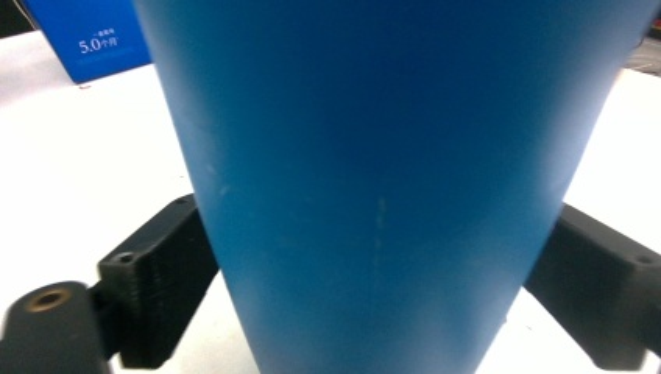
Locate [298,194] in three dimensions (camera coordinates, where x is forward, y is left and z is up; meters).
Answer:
(0.050, 0.005, -0.001)

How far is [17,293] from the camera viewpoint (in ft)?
0.530

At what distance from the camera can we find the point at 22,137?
0.852 feet

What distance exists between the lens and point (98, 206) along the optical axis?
0.203m

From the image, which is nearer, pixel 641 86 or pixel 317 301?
pixel 317 301

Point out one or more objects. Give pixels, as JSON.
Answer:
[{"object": "bottle", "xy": [390, 179]}]

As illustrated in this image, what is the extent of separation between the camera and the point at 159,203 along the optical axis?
0.203 meters

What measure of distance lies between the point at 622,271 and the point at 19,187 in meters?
0.299

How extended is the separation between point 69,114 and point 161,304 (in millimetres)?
298

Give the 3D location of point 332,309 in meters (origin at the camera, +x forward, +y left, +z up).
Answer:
(0.063, -0.001, -0.023)

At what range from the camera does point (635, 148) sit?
0.226 m

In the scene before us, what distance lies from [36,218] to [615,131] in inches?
15.08

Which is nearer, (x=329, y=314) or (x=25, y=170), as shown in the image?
(x=329, y=314)

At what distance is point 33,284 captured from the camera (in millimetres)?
165

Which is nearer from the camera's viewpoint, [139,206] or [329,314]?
[329,314]

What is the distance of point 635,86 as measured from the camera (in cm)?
28.8

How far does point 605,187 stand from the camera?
20.0 centimetres
